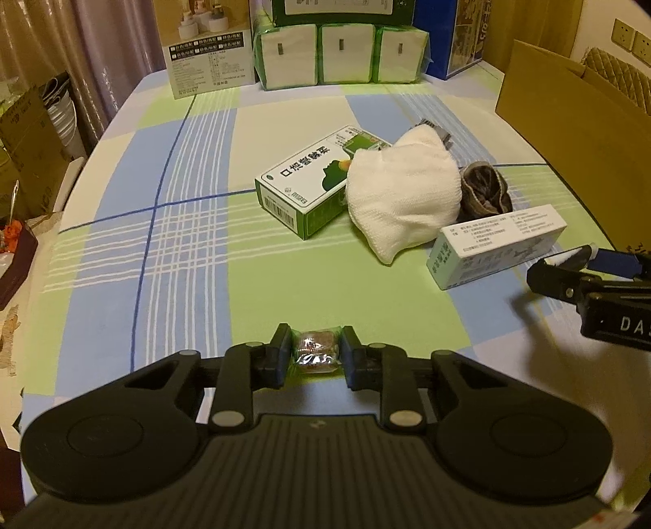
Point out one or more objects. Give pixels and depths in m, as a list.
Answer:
- flat green-and-white medicine box (313, 183): 0.221 m
- checked tablecloth (183, 252): 0.221 m
- small wrapped candy (315, 353): 0.136 m
- lumpy white knitted pouch (403, 199): 0.198 m

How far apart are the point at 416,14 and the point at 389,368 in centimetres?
54.4

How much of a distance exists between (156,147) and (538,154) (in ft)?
1.603

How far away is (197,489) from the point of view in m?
0.038

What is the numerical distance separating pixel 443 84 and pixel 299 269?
0.432m

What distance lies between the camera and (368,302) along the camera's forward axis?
195mm

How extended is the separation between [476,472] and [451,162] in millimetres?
204

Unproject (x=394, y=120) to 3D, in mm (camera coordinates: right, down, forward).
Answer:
(94, -168, 335)

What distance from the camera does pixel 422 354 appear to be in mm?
172

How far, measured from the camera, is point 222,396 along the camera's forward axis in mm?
69

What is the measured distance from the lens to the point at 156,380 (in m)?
0.078

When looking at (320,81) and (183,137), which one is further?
(320,81)

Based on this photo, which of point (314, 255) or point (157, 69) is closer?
point (314, 255)

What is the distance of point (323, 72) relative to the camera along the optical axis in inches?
14.91

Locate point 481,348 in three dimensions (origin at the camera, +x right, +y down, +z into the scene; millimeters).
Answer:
(107, 58, 171)

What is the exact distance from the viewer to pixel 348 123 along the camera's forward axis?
0.328 metres

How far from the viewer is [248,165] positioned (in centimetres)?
28.2
